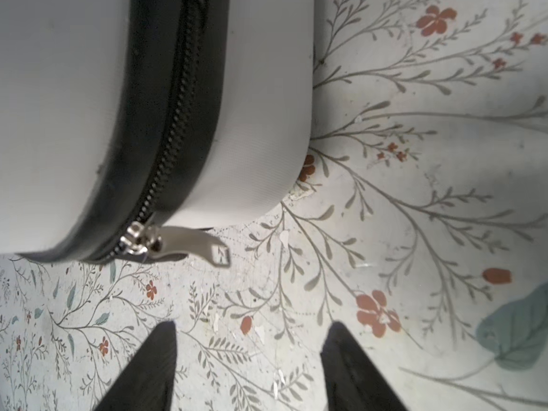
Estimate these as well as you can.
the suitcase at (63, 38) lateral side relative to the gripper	left
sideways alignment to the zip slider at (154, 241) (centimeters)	left 2.9
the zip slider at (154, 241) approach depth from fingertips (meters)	0.019
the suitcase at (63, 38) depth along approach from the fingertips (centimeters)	1.2
